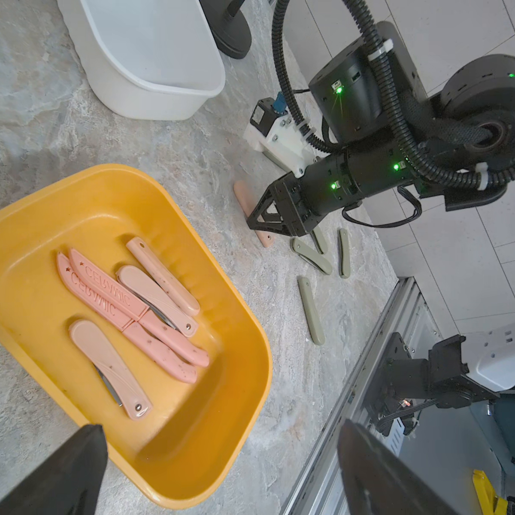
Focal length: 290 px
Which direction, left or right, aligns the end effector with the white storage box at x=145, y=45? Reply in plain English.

Easy: left.

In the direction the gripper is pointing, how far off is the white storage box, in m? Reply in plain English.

Around 0.39 m to go.

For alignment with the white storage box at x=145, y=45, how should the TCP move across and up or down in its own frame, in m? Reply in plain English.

Move the gripper 0.10 m left and 0.16 m up.

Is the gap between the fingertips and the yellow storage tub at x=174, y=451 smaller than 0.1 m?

no

